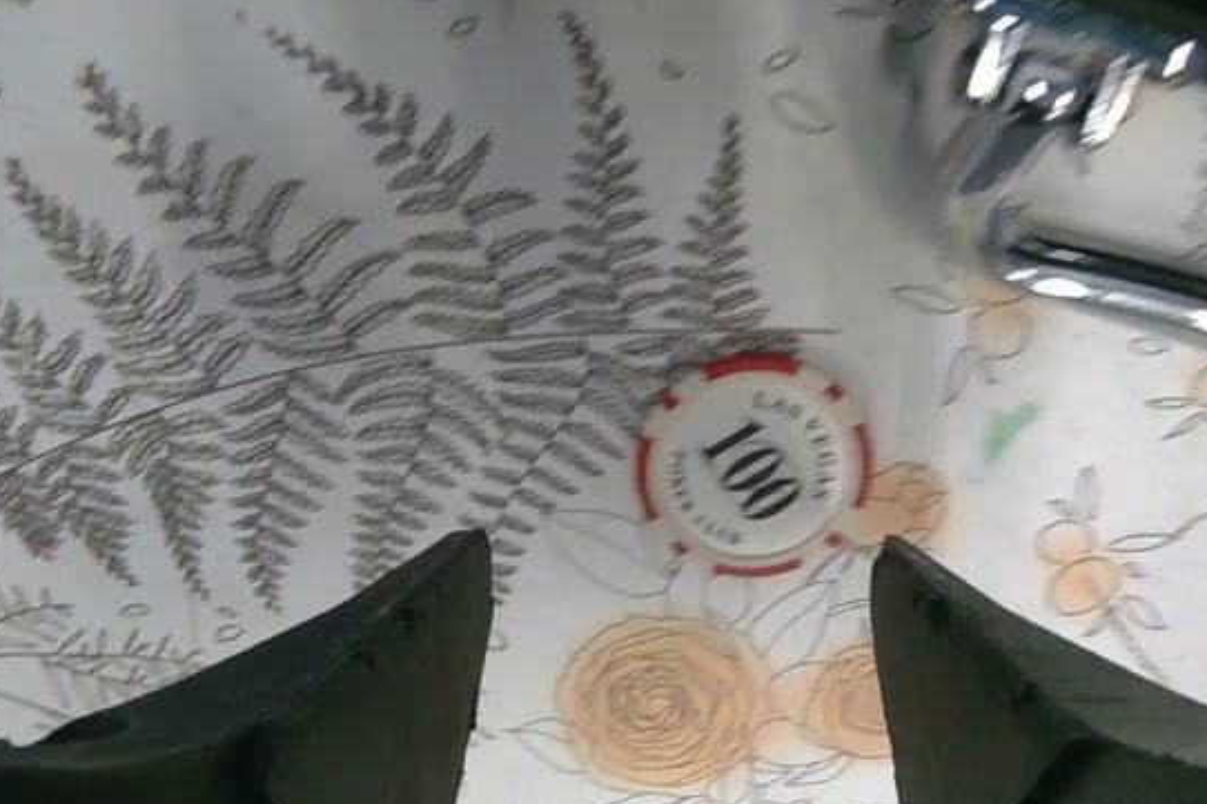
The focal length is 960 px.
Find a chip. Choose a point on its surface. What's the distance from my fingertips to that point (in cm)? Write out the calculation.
Where the fingertips would meet: at (671, 554), depth ≈ 14.9 cm
Chip: at (756, 439), depth ≈ 16.2 cm
Ahead = object depth − fingertip depth = 16.2 − 14.9 = 1.3 cm
Right of the fingertips ≈ 1.4 cm
Down from the fingertips ≈ -1.8 cm
Distance = √(ahead² + right² + down²) = √(1.3² + 1.4² + (-1.8)²) = 2.6 cm
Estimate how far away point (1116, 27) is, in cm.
10.9
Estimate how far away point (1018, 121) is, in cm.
11.7
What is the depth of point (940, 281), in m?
0.154
